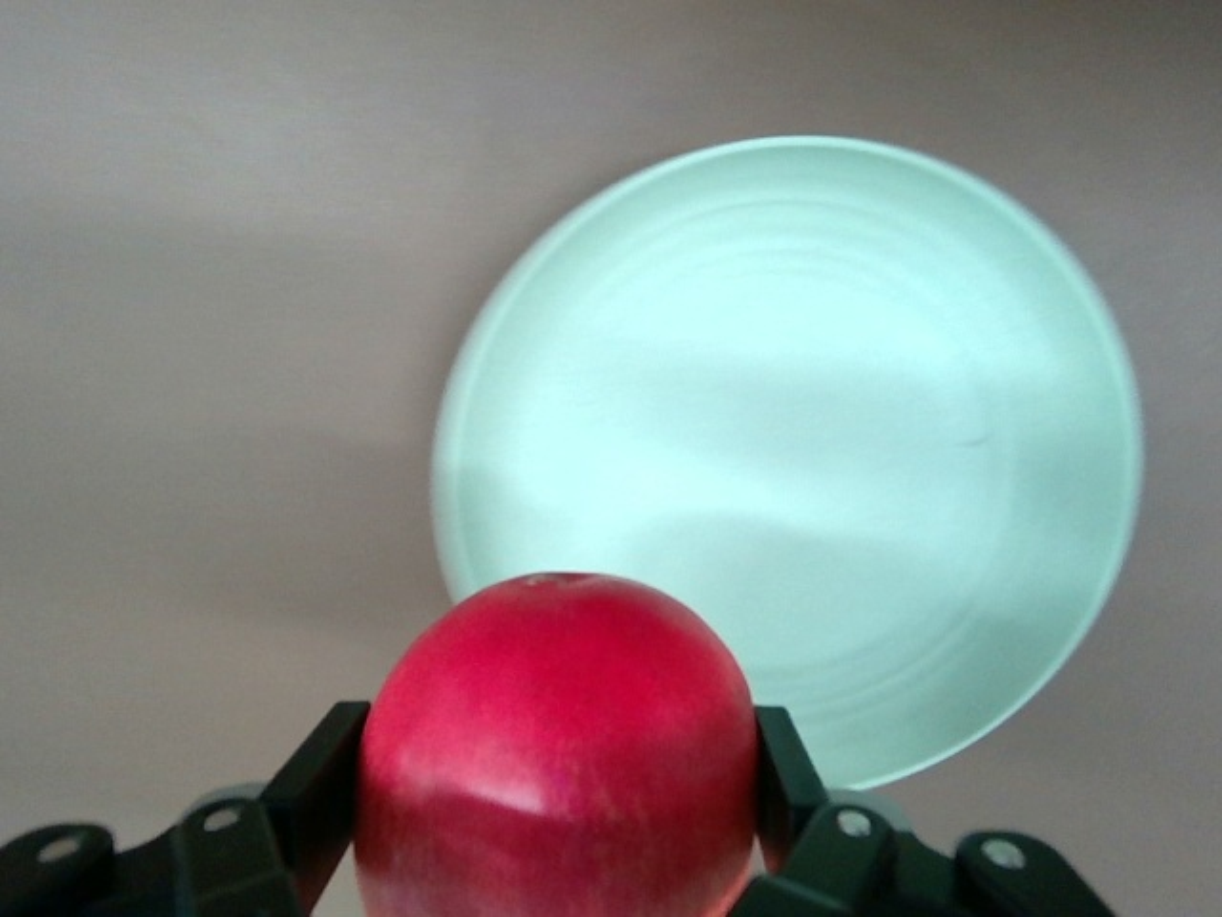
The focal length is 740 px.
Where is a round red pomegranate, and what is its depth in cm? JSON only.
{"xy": [558, 746], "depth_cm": 11.1}
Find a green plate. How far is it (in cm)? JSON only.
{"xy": [799, 383], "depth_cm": 25.7}
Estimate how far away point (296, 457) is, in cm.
27.4
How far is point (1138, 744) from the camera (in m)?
0.287
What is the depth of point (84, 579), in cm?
28.9
